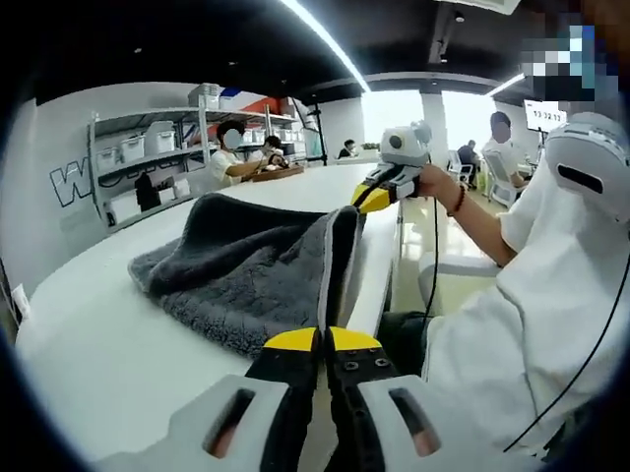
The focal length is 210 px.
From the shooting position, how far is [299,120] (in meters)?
4.428

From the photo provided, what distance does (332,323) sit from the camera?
13.8cm

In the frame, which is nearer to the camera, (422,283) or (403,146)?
(403,146)

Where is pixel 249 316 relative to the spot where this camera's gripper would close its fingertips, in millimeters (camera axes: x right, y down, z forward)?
(-50, 10, 19)

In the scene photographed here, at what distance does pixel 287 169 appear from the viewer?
1.387 metres

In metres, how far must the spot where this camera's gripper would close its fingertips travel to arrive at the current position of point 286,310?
0.032

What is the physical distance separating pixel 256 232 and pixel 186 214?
1.912ft

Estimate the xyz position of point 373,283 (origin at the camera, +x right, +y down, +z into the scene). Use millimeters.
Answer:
(53, 46, 192)

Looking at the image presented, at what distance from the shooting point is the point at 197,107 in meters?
1.971

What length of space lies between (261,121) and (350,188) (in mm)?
3824

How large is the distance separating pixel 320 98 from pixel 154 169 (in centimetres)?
477.6

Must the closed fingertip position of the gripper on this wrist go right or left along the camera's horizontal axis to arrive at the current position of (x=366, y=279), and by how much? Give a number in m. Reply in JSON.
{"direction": "right", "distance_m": 0.050}

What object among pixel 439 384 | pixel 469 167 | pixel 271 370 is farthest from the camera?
pixel 469 167

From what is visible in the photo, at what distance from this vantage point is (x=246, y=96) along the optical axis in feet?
11.571

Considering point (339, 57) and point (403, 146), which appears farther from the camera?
point (339, 57)

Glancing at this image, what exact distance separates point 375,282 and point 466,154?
16.283 ft

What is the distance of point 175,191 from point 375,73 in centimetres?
486.4

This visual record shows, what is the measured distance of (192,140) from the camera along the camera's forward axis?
8.071ft

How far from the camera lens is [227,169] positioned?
1.477 metres

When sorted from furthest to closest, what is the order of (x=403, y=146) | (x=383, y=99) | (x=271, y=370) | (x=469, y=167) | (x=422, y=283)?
(x=383, y=99), (x=469, y=167), (x=422, y=283), (x=403, y=146), (x=271, y=370)

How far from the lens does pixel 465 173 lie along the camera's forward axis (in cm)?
359.8

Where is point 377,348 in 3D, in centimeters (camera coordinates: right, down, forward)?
(2.7, 5.1, 8.2)

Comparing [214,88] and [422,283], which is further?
[214,88]

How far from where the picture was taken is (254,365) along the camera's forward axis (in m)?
0.070

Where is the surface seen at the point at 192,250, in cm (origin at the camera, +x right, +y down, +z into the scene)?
(-15.8, 1.8, 22.6)

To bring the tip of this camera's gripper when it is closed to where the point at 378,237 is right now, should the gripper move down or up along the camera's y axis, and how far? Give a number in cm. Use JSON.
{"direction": "up", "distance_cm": 4.8}

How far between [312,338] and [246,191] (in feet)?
3.269
